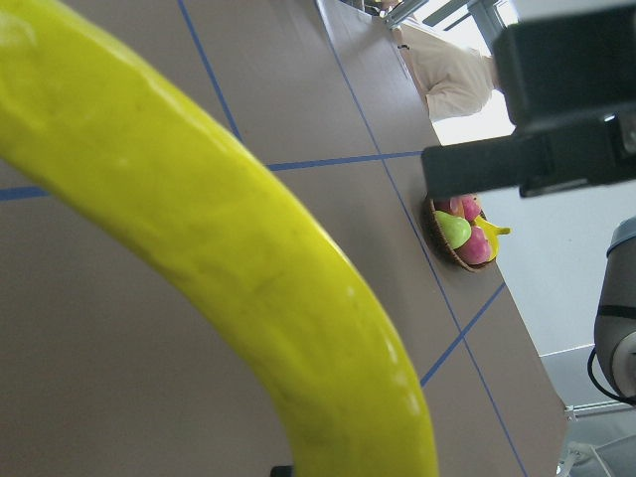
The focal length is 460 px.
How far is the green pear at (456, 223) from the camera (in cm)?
92.0
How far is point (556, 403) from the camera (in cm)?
121.0
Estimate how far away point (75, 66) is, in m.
0.106
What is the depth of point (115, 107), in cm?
10.8
